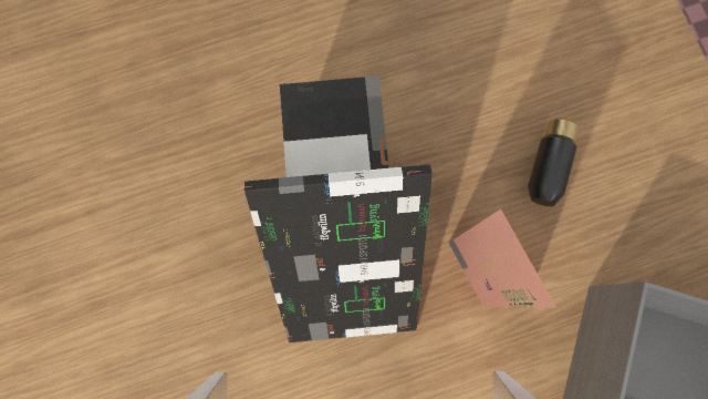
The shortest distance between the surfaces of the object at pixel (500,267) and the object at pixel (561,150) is 0.02 m.
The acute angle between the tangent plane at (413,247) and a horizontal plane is 62 deg.
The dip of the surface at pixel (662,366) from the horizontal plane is 0 deg.
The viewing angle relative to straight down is 10 deg.
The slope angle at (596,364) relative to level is 90 deg.
